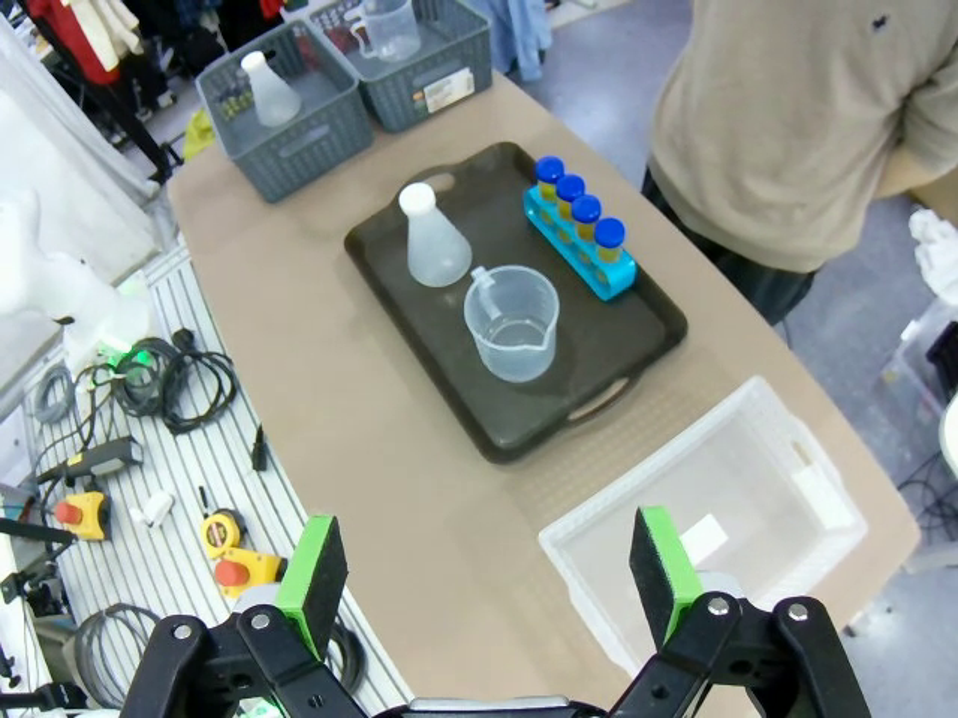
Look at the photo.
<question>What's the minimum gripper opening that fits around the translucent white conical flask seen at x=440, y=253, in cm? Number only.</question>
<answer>6.2</answer>
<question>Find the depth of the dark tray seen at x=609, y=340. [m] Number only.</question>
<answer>0.636</answer>
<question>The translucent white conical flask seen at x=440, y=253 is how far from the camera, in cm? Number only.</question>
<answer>64.1</answer>
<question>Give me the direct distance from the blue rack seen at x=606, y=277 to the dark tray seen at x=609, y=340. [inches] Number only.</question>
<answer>3.0</answer>
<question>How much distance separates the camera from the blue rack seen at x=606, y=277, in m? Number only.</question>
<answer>0.609</answer>
